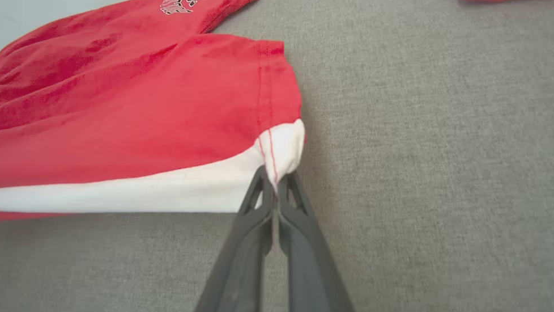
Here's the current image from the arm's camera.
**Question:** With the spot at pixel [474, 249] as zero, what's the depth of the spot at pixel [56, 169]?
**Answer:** 2.4 inches

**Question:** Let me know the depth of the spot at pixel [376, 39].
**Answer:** 8.0 inches

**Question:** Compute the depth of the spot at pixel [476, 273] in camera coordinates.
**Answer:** 4.5 inches

